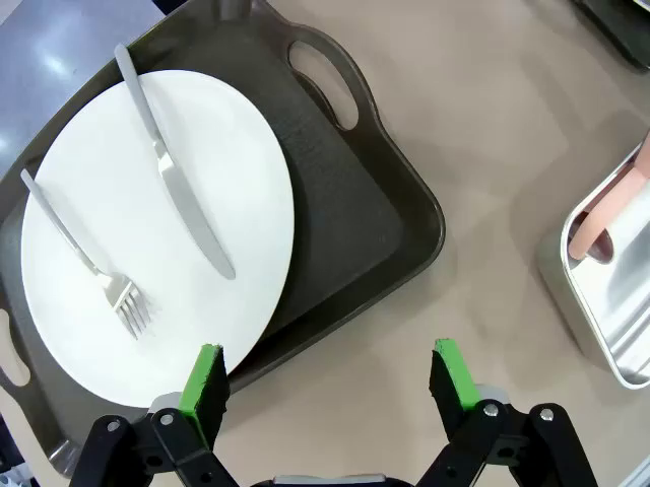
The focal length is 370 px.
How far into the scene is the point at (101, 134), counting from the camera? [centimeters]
About 25.5 centimeters from the camera.
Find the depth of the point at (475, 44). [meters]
Depth: 0.248 meters.
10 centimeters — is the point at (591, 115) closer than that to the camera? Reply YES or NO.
NO
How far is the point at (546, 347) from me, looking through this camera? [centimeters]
21.9 centimeters from the camera.
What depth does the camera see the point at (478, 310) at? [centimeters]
It's roughly 22.8 centimeters from the lens.
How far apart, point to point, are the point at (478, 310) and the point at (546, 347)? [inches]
Roughly 2.4 inches in a straight line.
